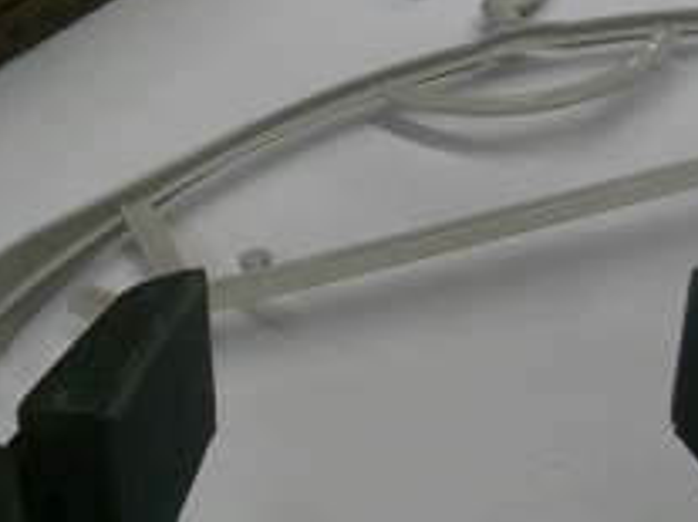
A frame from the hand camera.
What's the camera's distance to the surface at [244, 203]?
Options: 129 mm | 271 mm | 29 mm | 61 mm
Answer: 271 mm
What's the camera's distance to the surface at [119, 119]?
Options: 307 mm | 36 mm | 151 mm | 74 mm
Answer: 307 mm
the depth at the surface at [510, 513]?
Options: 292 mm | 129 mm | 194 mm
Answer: 194 mm
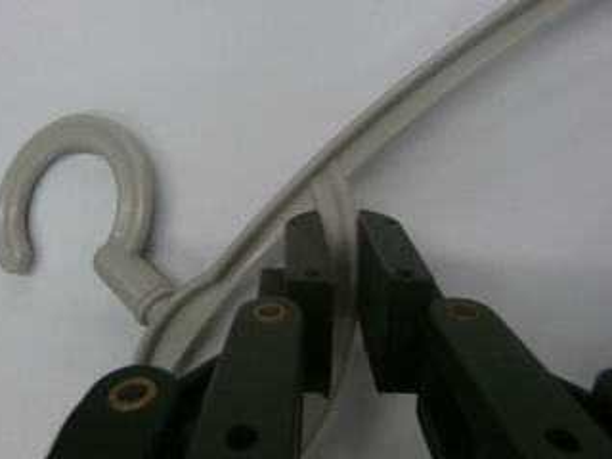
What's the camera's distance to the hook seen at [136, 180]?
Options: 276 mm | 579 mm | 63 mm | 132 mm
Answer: 132 mm
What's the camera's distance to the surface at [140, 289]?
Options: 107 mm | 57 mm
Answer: 107 mm
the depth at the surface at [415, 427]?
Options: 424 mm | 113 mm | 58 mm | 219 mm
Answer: 113 mm
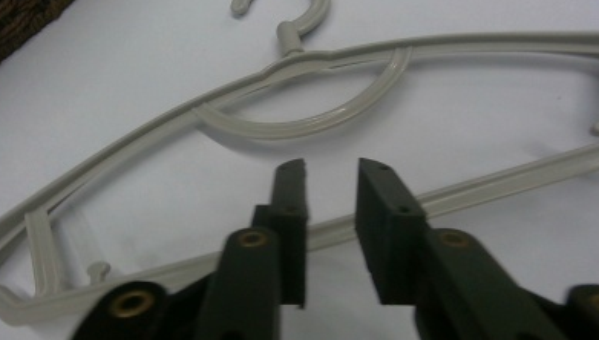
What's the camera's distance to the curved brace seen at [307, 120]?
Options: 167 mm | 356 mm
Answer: 167 mm
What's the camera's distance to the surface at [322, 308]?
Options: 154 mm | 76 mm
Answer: 154 mm
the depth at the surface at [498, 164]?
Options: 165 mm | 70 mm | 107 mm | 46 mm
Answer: 165 mm
